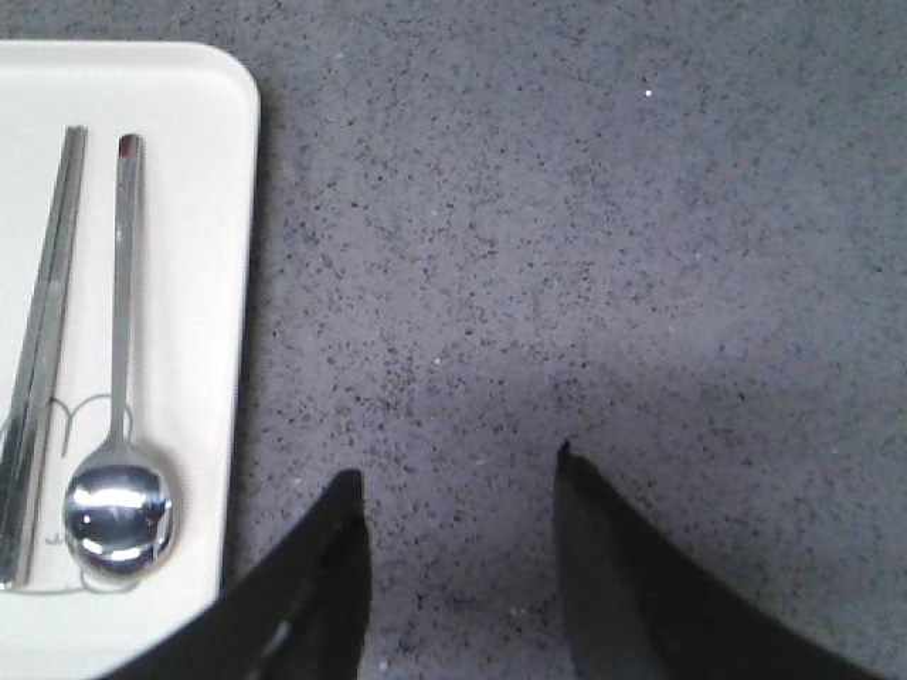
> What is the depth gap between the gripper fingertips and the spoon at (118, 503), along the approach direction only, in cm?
It's 10.6 cm.
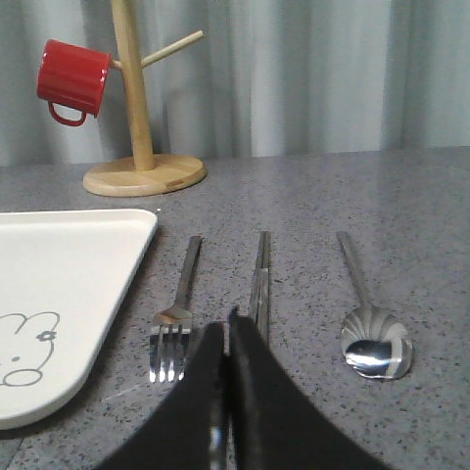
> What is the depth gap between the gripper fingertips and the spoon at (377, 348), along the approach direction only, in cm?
It's 12.1 cm.
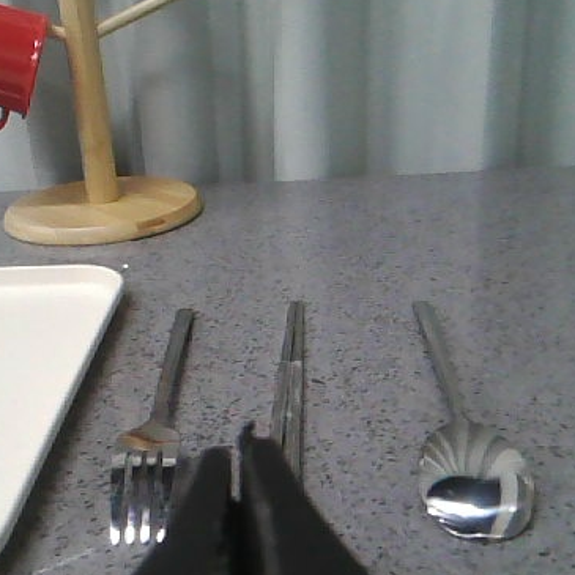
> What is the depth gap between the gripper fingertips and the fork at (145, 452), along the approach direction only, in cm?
It's 14.1 cm.
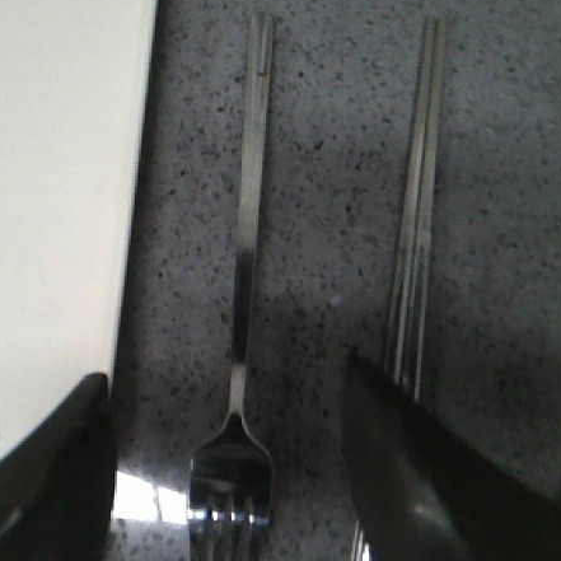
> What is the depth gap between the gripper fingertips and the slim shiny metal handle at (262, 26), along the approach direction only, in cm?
It's 13.5 cm.
